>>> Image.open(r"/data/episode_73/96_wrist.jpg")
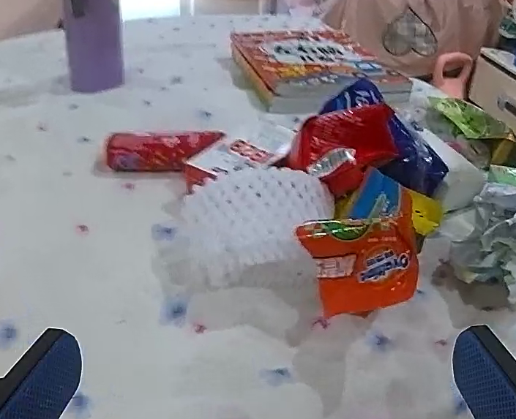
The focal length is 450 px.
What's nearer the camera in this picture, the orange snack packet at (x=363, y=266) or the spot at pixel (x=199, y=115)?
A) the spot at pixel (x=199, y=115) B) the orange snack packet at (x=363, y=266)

B

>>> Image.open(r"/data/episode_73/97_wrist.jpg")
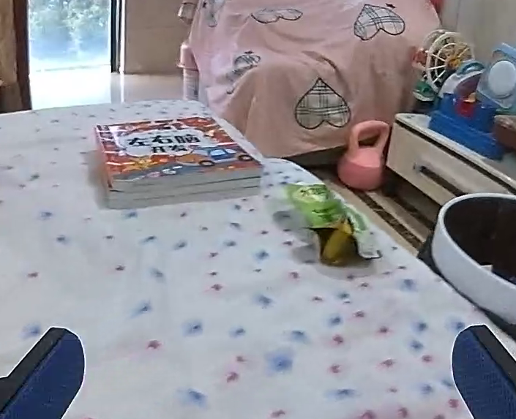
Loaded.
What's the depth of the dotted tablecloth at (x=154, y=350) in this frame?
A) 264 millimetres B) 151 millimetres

A

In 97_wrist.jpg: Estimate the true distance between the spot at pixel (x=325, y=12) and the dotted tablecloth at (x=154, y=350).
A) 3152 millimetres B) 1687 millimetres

B

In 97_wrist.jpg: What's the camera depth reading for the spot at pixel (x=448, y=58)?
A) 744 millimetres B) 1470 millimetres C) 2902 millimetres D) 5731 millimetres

B

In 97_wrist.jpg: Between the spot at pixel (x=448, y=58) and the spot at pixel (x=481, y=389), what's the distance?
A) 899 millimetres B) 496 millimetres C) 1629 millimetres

C

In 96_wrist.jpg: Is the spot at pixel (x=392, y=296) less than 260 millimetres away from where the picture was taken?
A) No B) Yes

B

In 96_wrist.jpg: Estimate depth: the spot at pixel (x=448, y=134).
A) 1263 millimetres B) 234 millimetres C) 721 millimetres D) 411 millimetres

D

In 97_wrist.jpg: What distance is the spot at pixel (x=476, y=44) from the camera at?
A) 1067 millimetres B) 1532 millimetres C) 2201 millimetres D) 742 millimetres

B

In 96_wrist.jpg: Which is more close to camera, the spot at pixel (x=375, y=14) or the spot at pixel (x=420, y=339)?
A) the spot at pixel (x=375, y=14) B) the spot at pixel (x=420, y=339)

B

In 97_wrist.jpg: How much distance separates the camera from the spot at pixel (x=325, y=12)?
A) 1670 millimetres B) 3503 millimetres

A

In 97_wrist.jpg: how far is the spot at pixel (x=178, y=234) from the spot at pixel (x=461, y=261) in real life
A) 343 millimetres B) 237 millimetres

B

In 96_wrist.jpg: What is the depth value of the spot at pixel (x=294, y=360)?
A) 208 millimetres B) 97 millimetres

A

